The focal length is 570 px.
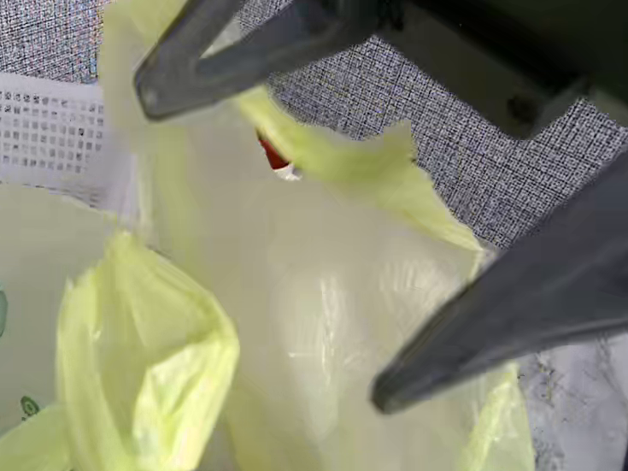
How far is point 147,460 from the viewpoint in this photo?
0.276ft

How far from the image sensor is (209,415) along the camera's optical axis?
0.095 meters

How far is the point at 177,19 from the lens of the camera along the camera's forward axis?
5.41 inches

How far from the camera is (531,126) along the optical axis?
14.7cm

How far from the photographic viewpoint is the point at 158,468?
0.279ft

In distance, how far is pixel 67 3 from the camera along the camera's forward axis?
0.683 m

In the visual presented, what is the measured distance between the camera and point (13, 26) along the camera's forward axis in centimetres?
62.1

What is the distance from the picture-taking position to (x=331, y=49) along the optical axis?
0.161m

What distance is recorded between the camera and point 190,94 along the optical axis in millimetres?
147

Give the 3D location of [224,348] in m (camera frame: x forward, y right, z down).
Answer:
(0.099, -0.015, 0.018)
